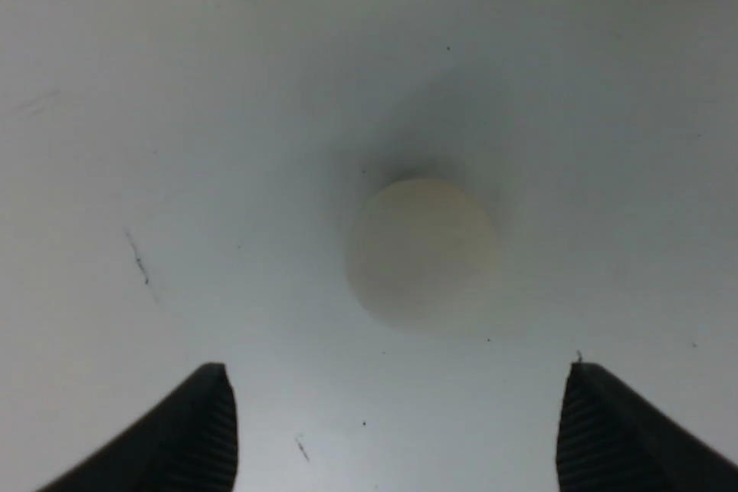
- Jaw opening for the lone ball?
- ~0.049 m
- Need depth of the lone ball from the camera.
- ~0.212 m
